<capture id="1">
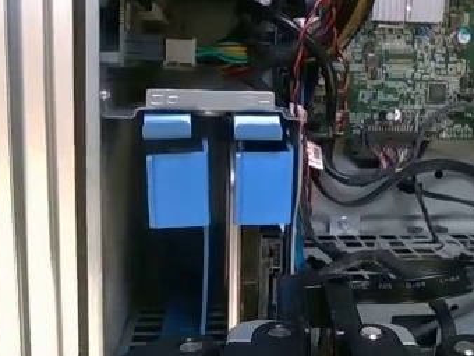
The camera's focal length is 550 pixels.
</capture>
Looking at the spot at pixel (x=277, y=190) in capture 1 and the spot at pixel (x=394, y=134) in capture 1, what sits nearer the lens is the spot at pixel (x=277, y=190) in capture 1.
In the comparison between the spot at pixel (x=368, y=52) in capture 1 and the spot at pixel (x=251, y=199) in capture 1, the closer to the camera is the spot at pixel (x=251, y=199) in capture 1.
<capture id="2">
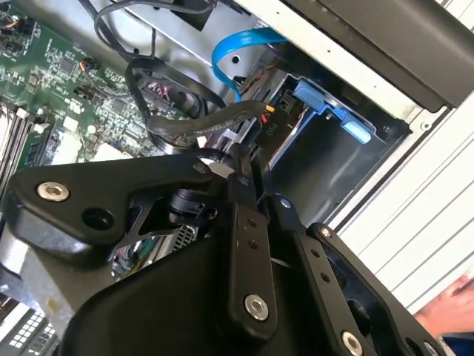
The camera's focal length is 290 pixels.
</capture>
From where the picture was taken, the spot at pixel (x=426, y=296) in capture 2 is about 39.7 cm away.
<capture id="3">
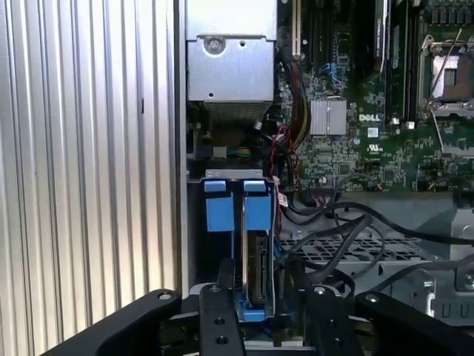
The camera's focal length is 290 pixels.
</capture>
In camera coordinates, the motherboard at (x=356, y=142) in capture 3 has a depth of 35.9 cm.
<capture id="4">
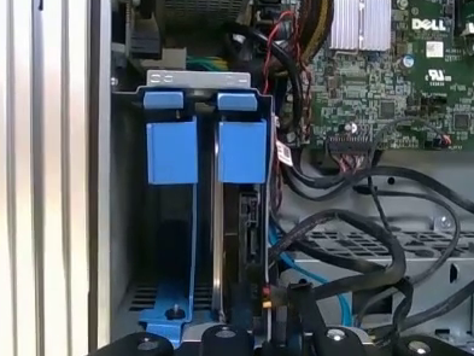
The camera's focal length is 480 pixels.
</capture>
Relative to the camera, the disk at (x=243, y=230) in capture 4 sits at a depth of 21.2 cm.
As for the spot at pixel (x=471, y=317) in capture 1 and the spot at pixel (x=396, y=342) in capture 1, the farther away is the spot at pixel (x=471, y=317) in capture 1.
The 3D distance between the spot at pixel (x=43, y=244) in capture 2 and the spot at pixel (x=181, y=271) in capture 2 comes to 3.3 cm.
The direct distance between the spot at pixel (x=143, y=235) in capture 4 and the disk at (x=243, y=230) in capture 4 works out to 13.6 cm.
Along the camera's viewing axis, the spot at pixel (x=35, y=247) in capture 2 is 6.8 cm out.
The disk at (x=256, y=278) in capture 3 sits 23.8 cm from the camera.
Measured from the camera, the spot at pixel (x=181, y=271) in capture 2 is 7.5 cm away.
